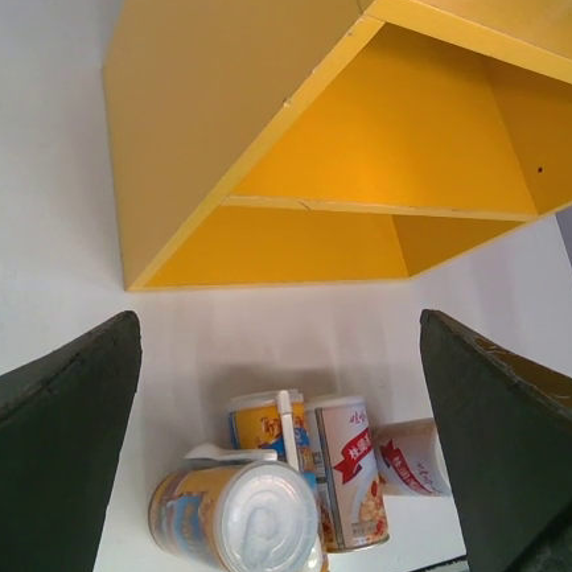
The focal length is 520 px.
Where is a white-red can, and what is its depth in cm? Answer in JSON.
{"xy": [354, 522], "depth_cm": 41.5}
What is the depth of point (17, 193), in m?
0.433
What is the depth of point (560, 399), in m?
0.081
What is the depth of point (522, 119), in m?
0.492
